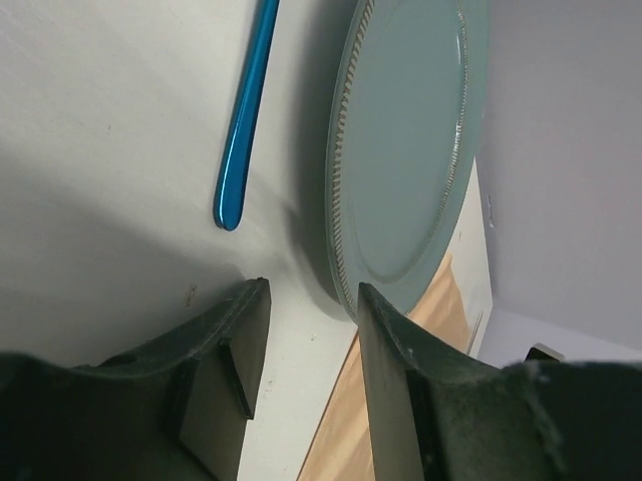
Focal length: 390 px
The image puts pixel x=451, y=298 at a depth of nineteen inches.
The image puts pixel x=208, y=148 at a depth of five inches.
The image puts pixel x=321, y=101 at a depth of six inches.
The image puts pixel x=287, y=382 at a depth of seven inches.
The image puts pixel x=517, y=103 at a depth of fifteen inches.
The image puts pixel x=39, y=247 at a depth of three inches.
